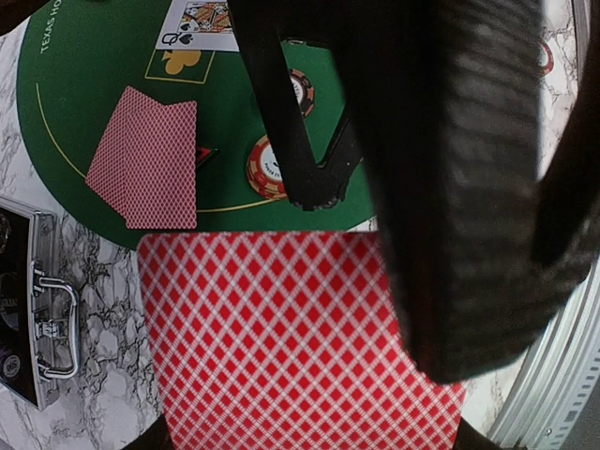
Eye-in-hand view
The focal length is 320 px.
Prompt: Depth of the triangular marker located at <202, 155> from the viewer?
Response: 20.5 centimeters

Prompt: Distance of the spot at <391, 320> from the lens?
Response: 5.1 centimeters

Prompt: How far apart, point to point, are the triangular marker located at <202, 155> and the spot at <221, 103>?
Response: 4.2 centimeters

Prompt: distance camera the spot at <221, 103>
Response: 21.1 centimeters

